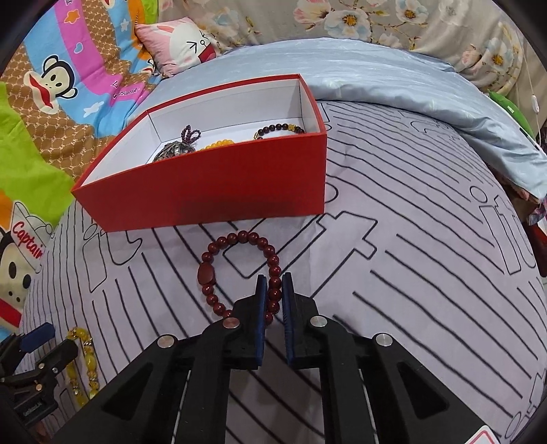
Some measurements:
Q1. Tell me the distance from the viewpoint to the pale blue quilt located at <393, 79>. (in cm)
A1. 30.1

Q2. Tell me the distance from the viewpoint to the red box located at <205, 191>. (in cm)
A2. 13.5

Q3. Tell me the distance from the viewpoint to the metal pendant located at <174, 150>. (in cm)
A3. 21.9

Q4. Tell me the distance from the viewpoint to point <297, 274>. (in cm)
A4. 12.9

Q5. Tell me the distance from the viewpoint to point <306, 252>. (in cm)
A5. 13.7

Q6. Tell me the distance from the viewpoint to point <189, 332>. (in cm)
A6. 11.4

